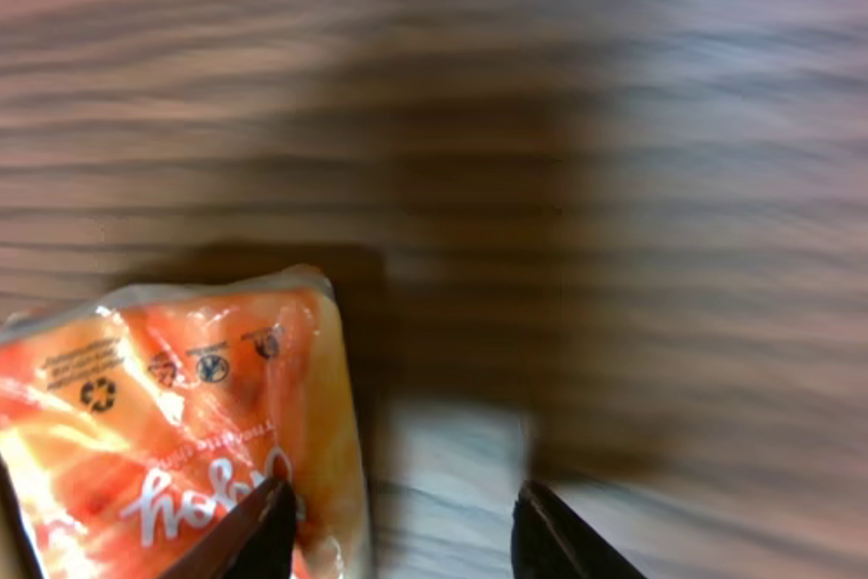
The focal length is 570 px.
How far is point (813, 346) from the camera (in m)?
0.085
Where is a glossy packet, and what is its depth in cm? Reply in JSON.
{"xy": [160, 393], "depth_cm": 9.0}
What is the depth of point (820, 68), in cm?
7.6
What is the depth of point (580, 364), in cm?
9.3
